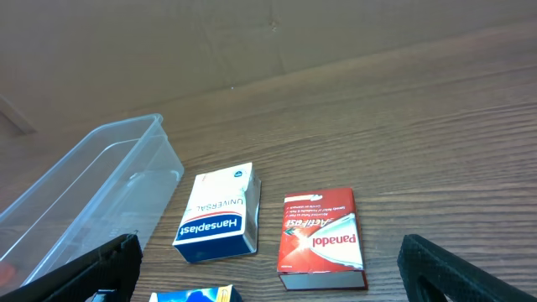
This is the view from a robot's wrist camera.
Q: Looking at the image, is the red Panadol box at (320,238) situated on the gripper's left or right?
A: right
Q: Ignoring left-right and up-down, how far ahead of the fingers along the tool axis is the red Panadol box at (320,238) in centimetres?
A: 10.8cm
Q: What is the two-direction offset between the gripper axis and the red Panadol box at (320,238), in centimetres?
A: 4.6cm to the right / 9.4cm down
